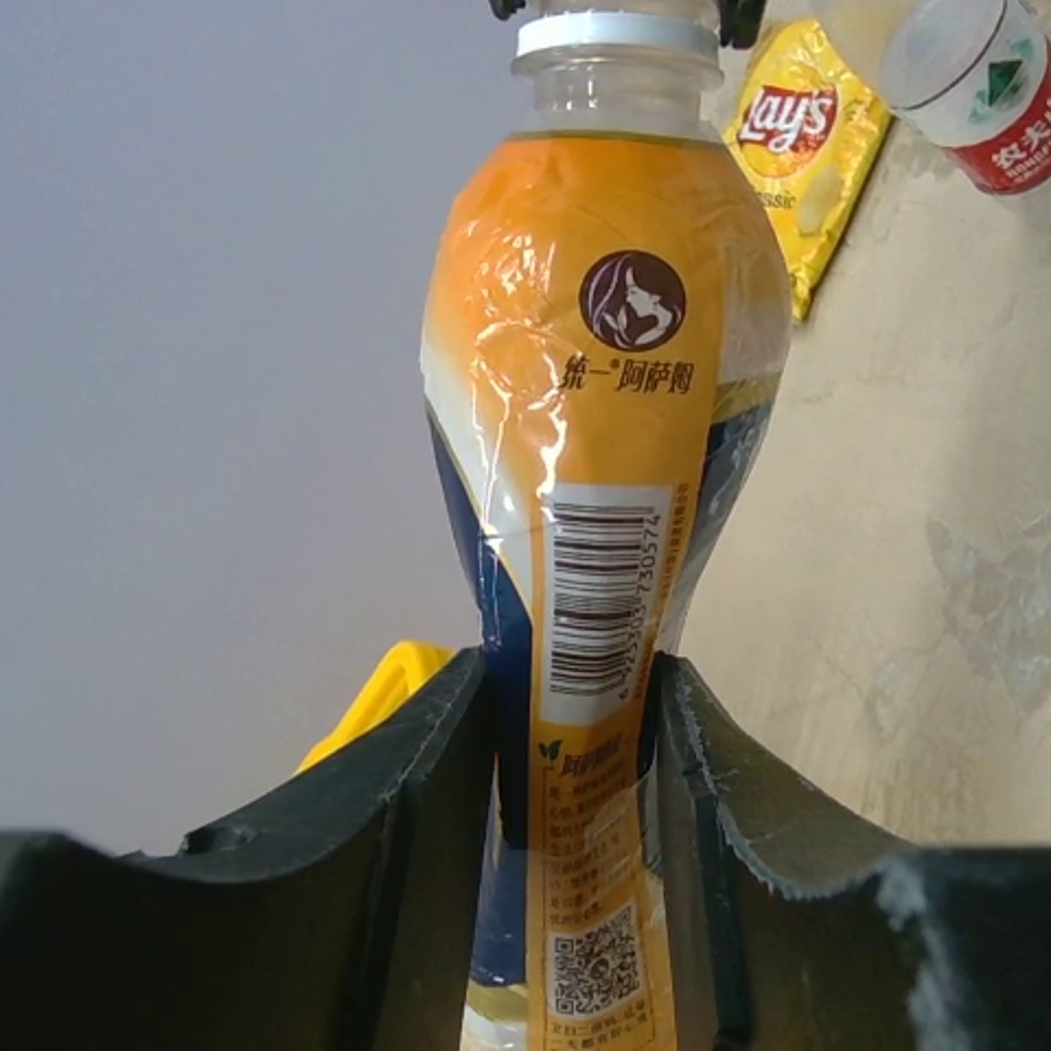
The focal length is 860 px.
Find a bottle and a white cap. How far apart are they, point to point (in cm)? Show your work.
Bottle: at (605, 316), depth: about 10.9 cm
White cap: at (581, 33), depth: about 11.4 cm
Offset in the image plane: about 4.0 cm
Depth offset = 11.4 - 10.9 = 0.5 cm
Distance = sqrt(offset in the image plane^2 + depth offset^2) = sqrt(4.0^2 + 0.5^2) = 4.0 cm
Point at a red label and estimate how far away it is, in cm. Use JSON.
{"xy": [1019, 158], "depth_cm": 39.9}
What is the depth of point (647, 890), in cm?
13.5
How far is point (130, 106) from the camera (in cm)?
55.4
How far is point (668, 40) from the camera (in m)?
0.12
